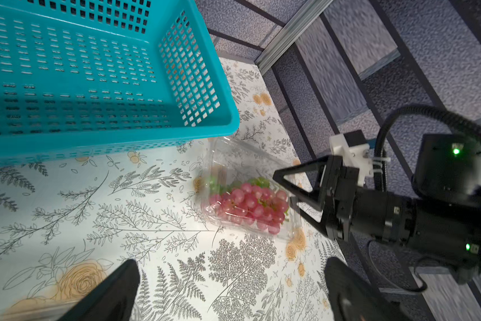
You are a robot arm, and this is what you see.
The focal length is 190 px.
**Question:** What's the along-axis gap between the gripper tips and the container at pixel (236,163)?
**Answer:** About 27.0 centimeters.

**Question:** the teal basket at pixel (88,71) relative to the jaws, all three axes please
**Answer:** Left 19.8 centimeters, up 6.7 centimeters, forward 23.1 centimeters.

**Question:** Is the container at pixel (236,163) to your left, gripper-wise? True or false?
**Answer:** False.

